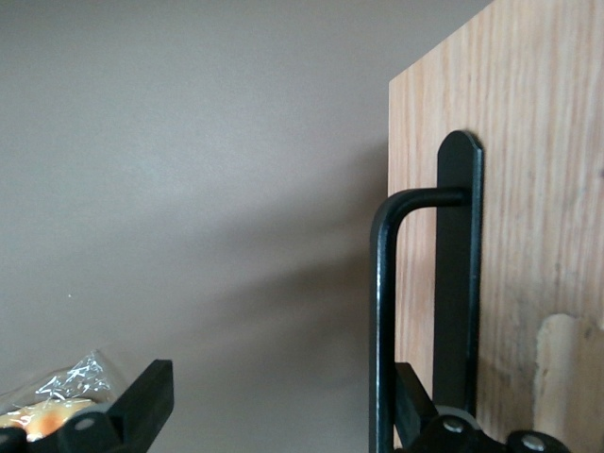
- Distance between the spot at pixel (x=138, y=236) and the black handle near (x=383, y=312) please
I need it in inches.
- 11.8 in.
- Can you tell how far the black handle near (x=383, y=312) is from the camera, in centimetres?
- 13.8 cm.
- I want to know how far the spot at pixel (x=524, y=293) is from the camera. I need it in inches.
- 5.0 in.
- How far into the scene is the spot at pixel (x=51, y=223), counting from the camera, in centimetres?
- 35.2 cm.
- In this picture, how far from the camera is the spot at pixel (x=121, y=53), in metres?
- 0.339 m.
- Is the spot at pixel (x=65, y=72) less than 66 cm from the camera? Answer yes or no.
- Yes.
